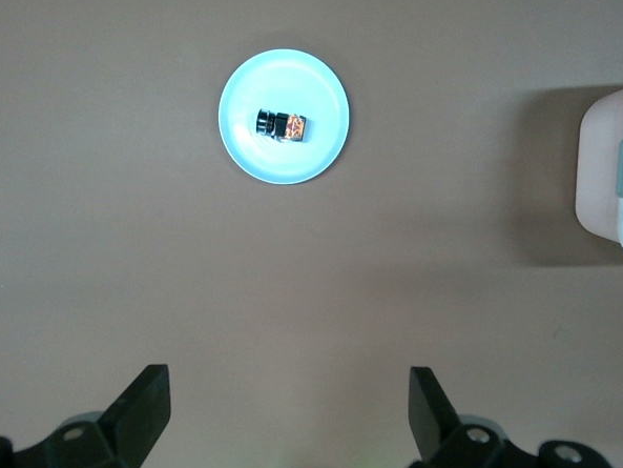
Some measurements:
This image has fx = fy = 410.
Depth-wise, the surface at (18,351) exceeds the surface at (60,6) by 9.3 centimeters.
